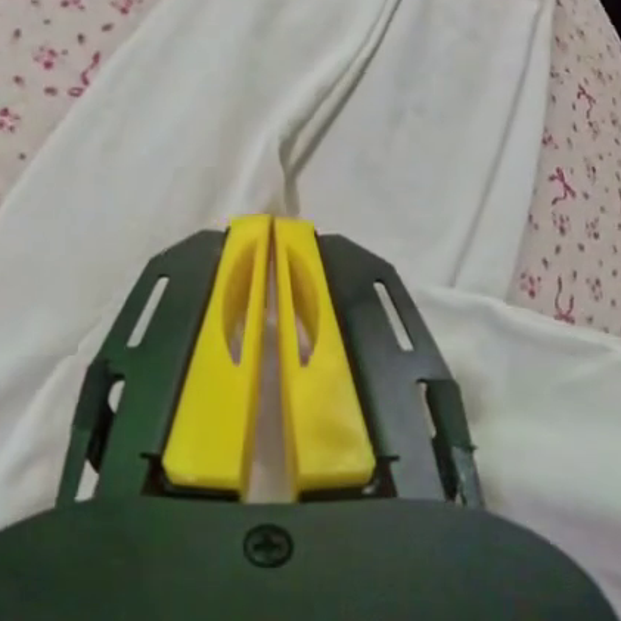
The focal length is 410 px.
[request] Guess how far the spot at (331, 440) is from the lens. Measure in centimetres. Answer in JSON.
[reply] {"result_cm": 7.2}
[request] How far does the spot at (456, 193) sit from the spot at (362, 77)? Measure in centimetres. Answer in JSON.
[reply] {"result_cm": 8.5}
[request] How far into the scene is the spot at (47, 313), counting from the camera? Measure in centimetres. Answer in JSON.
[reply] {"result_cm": 16.8}
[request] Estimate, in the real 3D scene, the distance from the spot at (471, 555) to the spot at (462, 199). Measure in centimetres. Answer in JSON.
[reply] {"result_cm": 20.5}
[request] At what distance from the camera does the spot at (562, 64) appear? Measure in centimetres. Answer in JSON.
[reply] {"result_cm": 28.1}
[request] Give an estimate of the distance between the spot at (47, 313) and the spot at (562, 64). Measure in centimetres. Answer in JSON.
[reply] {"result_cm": 41.7}
